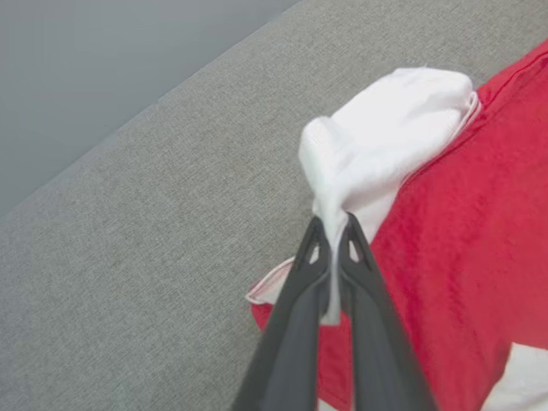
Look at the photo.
what is distance of the spot at <24, 264> to the camera
Approximately 22 centimetres.
what is distance of the spot at <215, 46> to the camera
Approximately 46 centimetres.
what is distance of the spot at <158, 282> to the camera
Approximately 19 centimetres.
